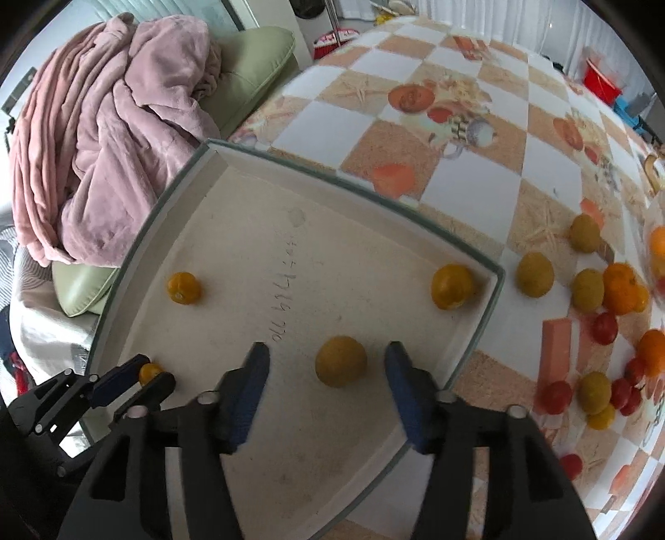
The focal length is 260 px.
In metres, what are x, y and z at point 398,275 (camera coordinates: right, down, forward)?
(0.040, -0.004, 0.136)

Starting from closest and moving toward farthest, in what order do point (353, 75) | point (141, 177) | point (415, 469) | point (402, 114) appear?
point (415, 469), point (402, 114), point (353, 75), point (141, 177)

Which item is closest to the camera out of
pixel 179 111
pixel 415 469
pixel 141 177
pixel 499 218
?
pixel 415 469

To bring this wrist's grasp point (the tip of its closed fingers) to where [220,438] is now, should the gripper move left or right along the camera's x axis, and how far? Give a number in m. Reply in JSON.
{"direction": "left", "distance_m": 0.032}

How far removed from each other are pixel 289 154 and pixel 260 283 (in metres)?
0.11

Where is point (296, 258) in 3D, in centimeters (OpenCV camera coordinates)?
(-1.8, -1.4, 15.0)

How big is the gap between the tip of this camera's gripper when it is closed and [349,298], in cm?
3.2

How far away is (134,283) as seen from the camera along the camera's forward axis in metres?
0.16

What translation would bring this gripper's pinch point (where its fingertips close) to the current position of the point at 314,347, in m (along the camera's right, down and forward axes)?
(-0.007, -0.002, 0.006)

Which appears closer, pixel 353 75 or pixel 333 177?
pixel 333 177

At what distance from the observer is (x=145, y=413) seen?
2.45 inches

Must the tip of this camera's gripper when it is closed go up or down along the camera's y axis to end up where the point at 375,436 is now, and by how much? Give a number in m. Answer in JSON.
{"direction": "down", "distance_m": 0.046}

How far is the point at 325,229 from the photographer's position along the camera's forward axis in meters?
0.15

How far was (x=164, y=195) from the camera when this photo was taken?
0.499 ft

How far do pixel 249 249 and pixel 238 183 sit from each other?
5.9 cm

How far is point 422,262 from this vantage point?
13.4cm

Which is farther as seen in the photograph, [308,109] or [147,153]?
[147,153]

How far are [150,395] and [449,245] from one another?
0.620 ft

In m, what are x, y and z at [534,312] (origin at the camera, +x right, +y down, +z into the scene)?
(0.126, 0.018, 0.116)

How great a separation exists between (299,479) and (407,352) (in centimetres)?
10.0

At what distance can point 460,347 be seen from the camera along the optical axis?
0.10 metres

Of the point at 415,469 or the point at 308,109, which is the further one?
the point at 308,109

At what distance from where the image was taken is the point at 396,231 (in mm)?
130

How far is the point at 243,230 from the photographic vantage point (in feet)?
0.54

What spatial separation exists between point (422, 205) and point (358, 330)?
88 millimetres

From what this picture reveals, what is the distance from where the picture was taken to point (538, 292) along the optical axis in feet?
0.35

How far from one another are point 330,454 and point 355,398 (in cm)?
3.7
